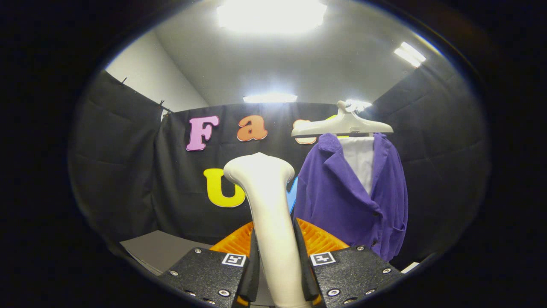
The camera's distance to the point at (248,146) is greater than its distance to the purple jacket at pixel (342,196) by 68.0cm.
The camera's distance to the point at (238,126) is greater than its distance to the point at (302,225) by 93.4cm.
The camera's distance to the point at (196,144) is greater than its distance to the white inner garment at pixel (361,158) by 56.3cm.
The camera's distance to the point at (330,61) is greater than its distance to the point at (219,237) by 74.3cm.
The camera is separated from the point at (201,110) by 102.2cm.
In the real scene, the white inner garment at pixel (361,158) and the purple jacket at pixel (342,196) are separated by 14.8cm, point to point.
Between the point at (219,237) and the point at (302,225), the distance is 93.9cm.
